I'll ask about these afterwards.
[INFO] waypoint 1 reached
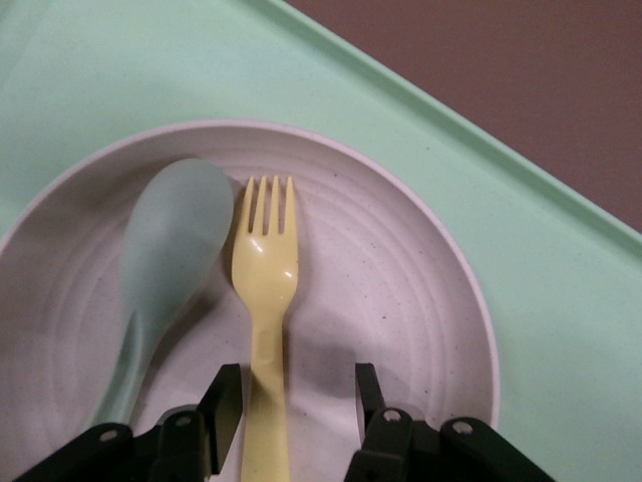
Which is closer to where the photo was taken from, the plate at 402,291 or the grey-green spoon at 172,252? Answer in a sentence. Between the plate at 402,291 and the grey-green spoon at 172,252, the one more in the foreground is the grey-green spoon.
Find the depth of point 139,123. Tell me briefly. Along the camera's viewing axis, point 139,123 is 16.6 centimeters out.
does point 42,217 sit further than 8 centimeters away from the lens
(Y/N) Y
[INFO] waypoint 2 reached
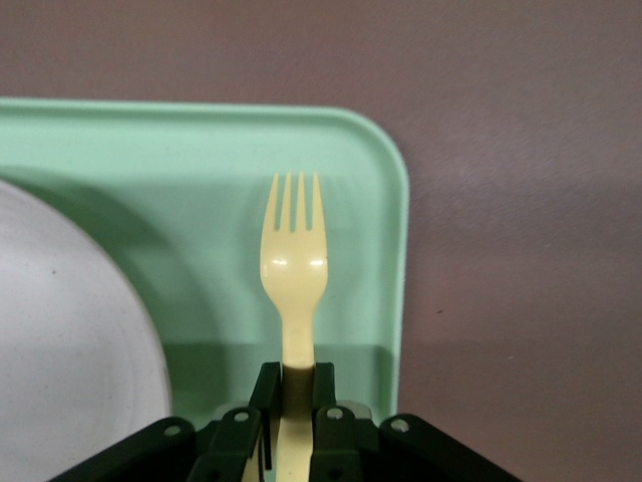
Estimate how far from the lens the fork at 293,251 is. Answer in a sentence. Looking through the camera, the fork at 293,251 is about 15.3 centimeters away.
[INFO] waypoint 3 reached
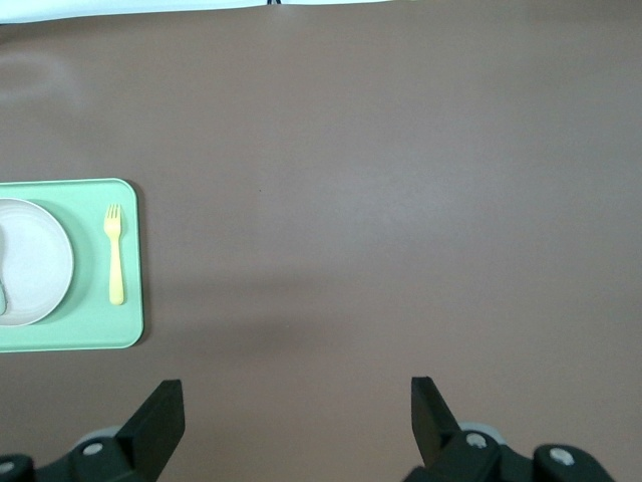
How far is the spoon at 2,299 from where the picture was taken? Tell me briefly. The spoon at 2,299 sits 60.7 centimeters from the camera.
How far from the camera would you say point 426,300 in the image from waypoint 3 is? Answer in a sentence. The picture puts point 426,300 in the image from waypoint 3 at a depth of 60.4 centimeters.
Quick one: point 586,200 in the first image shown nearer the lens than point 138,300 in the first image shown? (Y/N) N
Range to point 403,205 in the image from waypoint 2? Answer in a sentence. The distance between the lens and point 403,205 in the image from waypoint 2 is 16.2 centimeters.
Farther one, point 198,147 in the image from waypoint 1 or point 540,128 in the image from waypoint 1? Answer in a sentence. Measured from the camera, the farther of point 198,147 in the image from waypoint 1 and point 540,128 in the image from waypoint 1 is point 540,128 in the image from waypoint 1.
